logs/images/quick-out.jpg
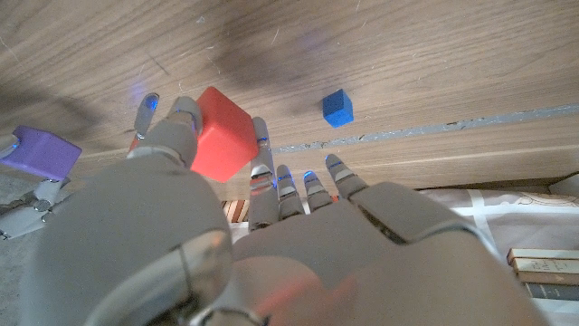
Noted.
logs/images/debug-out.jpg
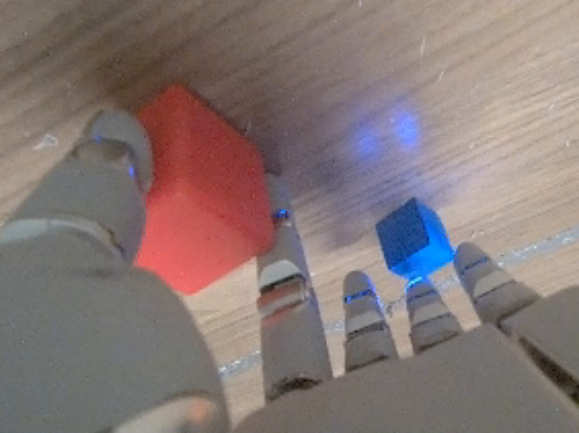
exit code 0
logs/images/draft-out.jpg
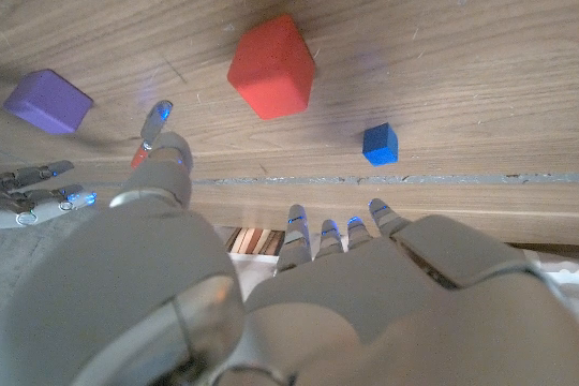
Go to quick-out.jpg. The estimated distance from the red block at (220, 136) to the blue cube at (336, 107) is 13.6 centimeters.
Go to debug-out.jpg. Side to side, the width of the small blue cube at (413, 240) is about 3.1 centimeters.
